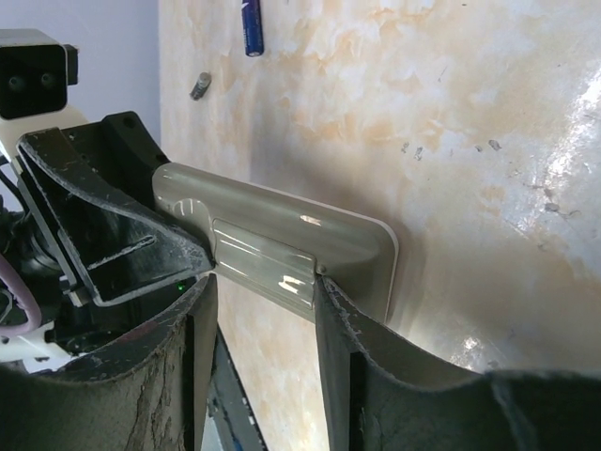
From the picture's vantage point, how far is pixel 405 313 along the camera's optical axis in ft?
0.491

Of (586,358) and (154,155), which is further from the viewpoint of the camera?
(154,155)

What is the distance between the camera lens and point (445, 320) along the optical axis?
0.133 metres

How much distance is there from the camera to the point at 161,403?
0.069m

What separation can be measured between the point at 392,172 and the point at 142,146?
161 mm

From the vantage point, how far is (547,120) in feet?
0.320

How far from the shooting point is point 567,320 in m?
0.098

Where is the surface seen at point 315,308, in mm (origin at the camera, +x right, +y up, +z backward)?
(5, -29, -142)

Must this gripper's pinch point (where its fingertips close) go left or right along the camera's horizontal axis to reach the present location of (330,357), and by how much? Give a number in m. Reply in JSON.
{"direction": "right", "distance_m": 0.021}

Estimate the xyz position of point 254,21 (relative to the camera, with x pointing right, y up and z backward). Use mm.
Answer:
(-27, 119, -235)

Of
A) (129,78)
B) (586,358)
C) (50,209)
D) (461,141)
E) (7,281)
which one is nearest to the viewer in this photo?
(586,358)

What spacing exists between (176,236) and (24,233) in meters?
0.143

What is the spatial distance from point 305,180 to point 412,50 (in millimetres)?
90

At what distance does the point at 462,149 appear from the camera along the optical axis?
12.0 centimetres

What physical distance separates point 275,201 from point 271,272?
29 mm

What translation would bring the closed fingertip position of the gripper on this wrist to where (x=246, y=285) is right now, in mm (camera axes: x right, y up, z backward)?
(-11, -5, -29)

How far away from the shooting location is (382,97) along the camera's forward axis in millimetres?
149

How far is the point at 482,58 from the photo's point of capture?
11.1 centimetres

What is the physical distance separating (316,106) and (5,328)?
0.993 ft

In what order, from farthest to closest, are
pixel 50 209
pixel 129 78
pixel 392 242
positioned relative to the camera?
1. pixel 129 78
2. pixel 50 209
3. pixel 392 242

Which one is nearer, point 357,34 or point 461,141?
point 461,141

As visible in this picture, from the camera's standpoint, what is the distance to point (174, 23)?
0.456m

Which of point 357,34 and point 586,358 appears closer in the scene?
point 586,358

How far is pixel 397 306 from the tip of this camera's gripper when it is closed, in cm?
5.0

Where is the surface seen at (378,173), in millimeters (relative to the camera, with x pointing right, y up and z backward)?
(29, 20, -156)

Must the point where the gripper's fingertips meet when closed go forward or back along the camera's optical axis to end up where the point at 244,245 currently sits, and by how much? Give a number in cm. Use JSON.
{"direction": "forward", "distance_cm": 2.1}

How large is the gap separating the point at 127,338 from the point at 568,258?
10.2cm
